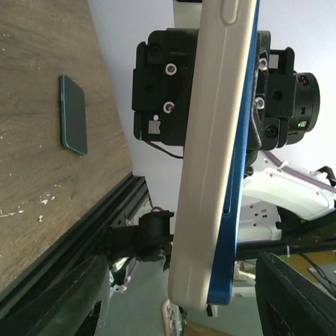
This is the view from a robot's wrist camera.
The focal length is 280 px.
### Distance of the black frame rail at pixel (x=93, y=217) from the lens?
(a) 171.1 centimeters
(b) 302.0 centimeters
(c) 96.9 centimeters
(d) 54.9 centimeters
(d)

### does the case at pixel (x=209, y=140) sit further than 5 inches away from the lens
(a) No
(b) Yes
(a)

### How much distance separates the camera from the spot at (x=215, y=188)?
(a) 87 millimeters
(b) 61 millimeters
(a)

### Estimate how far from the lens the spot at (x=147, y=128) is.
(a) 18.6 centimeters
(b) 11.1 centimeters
(a)

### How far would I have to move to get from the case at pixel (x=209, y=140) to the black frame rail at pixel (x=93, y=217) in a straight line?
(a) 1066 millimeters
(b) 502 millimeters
(b)

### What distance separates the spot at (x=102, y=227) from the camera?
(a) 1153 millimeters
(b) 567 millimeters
(b)

